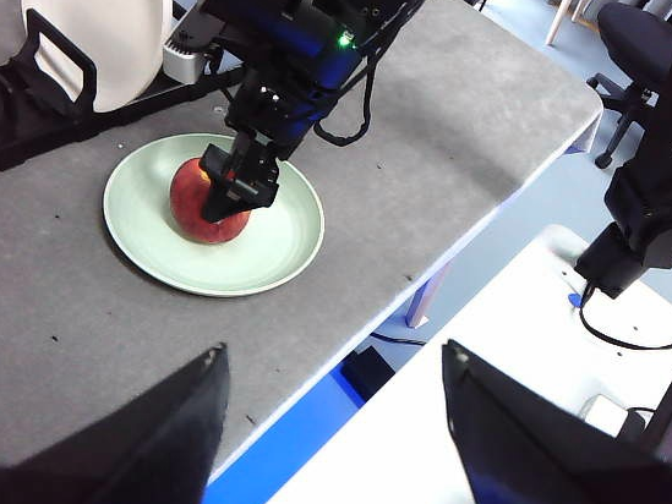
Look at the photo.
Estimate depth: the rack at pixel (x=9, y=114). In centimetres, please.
roughly 48.2 cm

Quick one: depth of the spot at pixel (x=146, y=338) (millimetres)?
roughly 442 mm

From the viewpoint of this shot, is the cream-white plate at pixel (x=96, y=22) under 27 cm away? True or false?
false

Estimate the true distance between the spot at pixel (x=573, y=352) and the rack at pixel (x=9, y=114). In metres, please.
roughly 0.571 m

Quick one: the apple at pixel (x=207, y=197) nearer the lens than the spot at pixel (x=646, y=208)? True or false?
true

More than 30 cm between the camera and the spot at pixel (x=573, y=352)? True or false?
true

